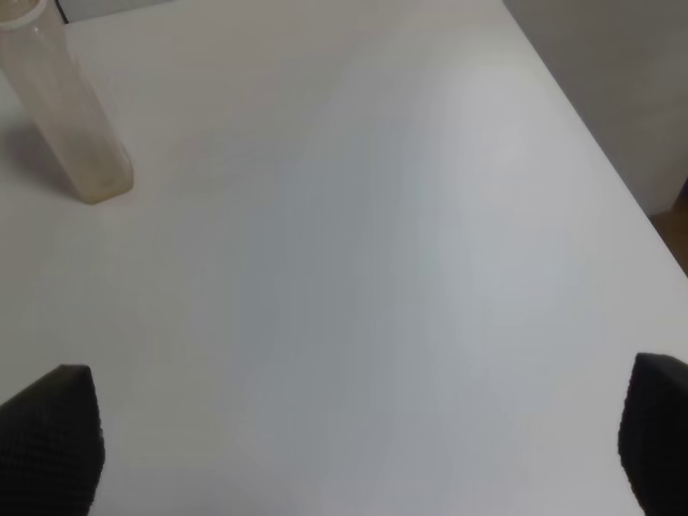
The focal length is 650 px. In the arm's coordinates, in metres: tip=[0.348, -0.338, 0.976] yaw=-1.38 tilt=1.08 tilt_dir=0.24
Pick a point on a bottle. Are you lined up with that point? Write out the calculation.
Bottle: at (67, 113)
Going straight down, the gripper lands: below the picture
Error right in the picture ≈ -0.197 m
Error up in the picture ≈ 0.299 m
Picture right, in the arm's axes = (cos(yaw), sin(yaw)) = (cos(-1.38), sin(-1.38)) = (0.190, -0.982)
Picture up, in the arm's axes = (-sin(yaw), cos(yaw)) = (0.982, 0.190)
Move = error right × picture right + error up × picture up = -0.197 × (0.190, -0.982) + 0.299 × (0.982, 0.190) = (0.256, 0.250) m
New position = tip + move = (0.348, -0.338) + (0.256, 0.250) = (0.604, -0.088) m
Distance to move = √(0.256² + 0.250²) = 0.358 m
Lined up (within 0.02 m)? 0.358 ≥ 0.02, so no
